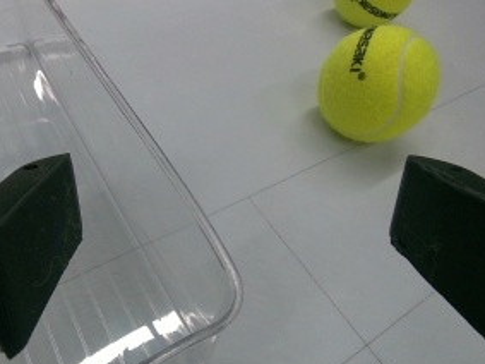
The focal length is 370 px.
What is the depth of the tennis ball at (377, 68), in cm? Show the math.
Actual span ≈ 6.2 cm
Edges: (377, 26), (377, 141)
Apparent span = 141 - 26 = 115 px
Depth = focal length * actual span / apparent span = 370 * 6.2 / 115 = 19.9 cm
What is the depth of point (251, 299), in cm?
16.6
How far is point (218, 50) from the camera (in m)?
0.277
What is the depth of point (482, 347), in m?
0.165
